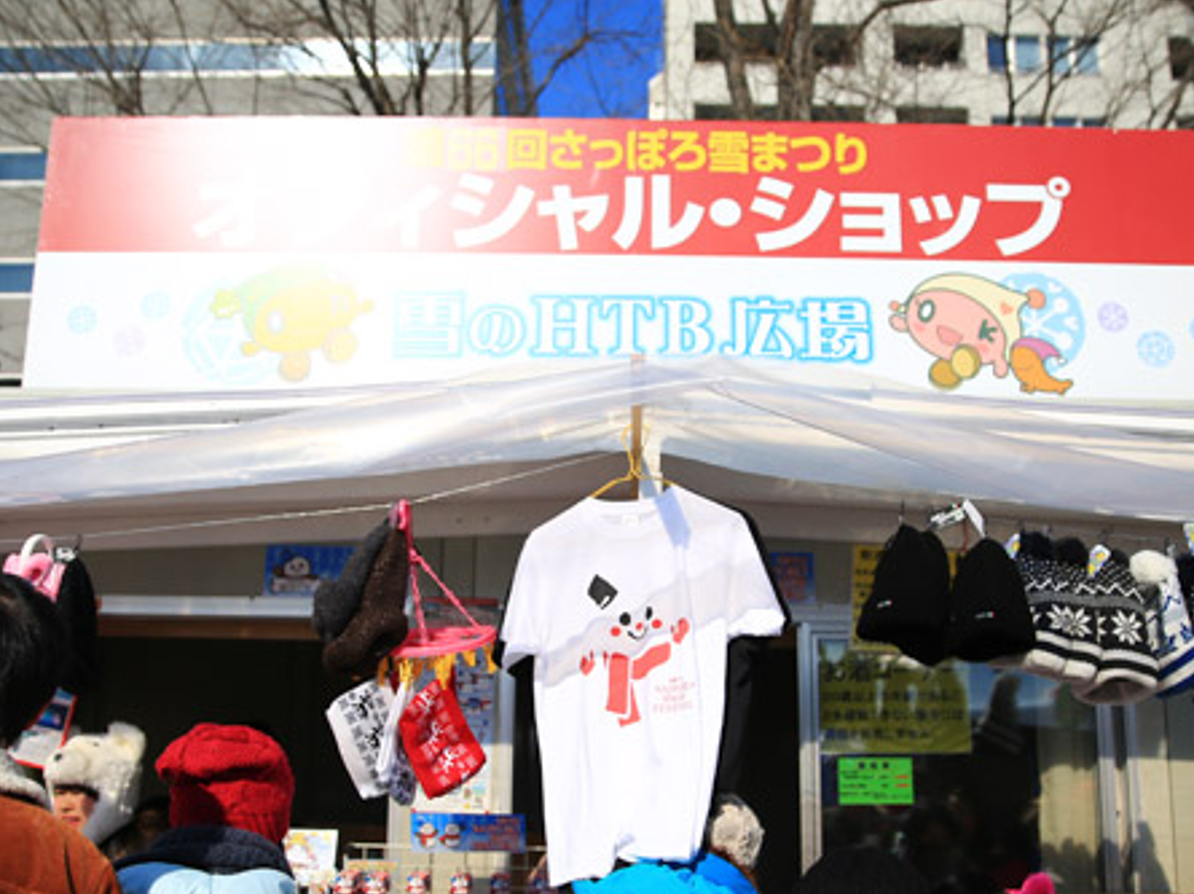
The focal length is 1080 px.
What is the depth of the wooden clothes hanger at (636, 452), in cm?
291.6
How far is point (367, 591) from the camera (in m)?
2.711
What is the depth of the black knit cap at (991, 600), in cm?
277.9
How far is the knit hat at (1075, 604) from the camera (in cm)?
288.7
